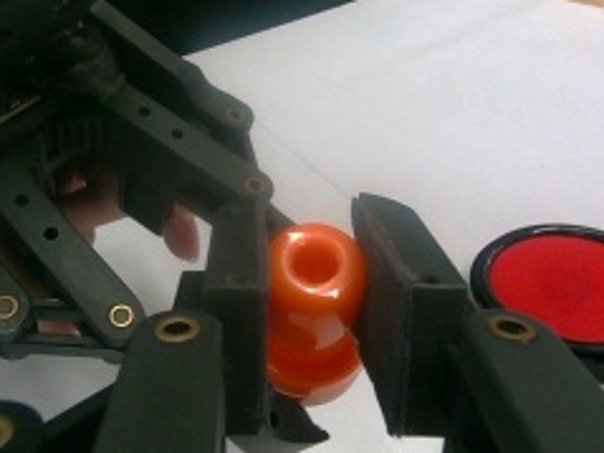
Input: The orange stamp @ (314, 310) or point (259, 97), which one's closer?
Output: The orange stamp @ (314, 310).
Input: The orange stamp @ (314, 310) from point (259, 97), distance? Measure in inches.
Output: Roughly 13 inches.
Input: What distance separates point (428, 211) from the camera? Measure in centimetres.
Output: Roughly 27 centimetres.
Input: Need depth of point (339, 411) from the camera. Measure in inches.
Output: Roughly 7 inches.
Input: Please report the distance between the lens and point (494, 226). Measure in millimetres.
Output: Roughly 255 millimetres.
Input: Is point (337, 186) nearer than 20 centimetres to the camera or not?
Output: No.
